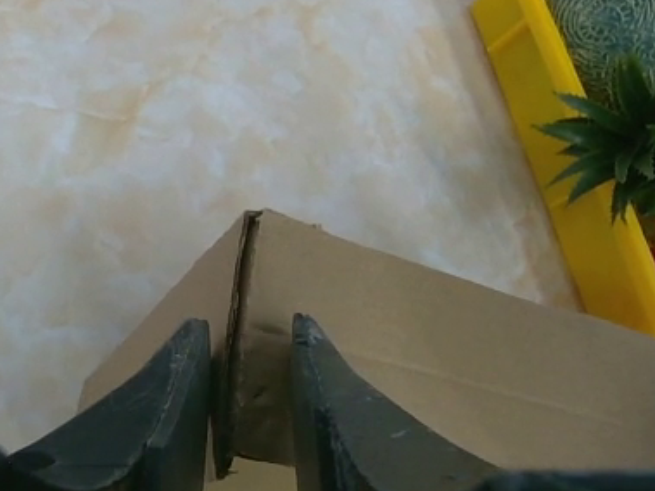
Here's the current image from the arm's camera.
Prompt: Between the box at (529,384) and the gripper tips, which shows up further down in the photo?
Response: The box at (529,384) is further down in the photo.

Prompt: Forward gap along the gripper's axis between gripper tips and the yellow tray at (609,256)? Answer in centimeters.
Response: Looks like 19.3 cm.

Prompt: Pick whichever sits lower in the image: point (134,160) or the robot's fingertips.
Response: In the image, the robot's fingertips appear lower than point (134,160).

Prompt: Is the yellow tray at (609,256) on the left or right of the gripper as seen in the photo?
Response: Looks like right.

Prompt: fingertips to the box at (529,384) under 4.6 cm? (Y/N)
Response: N.

